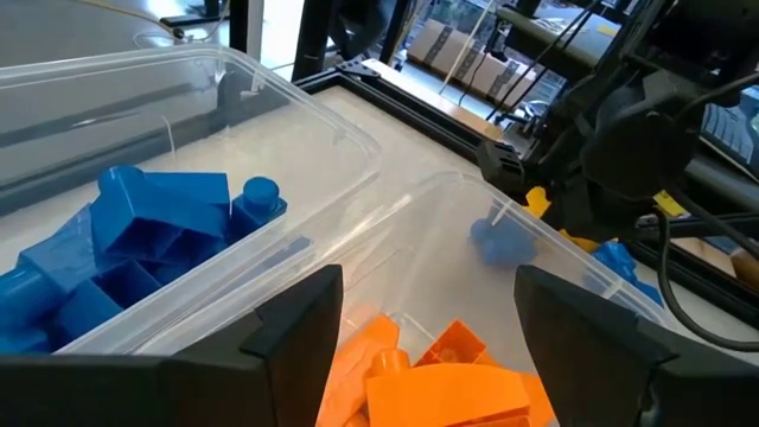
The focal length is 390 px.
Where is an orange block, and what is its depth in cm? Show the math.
Position in the image: (439, 395)
Endpoints: (367, 402), (523, 386)
Size in the image = sqrt((523 - 367)**2 + (402 - 386)**2) = 157 px
Physical size ~ 9.5 cm
Distance = focal length * physical size / size in the image = 390 * 9.5 / 157 = 23.6 cm
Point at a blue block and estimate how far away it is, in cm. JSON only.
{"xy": [151, 220], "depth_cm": 21.8}
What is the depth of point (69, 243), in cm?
21.3
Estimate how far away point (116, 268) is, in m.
0.216
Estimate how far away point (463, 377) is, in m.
0.235
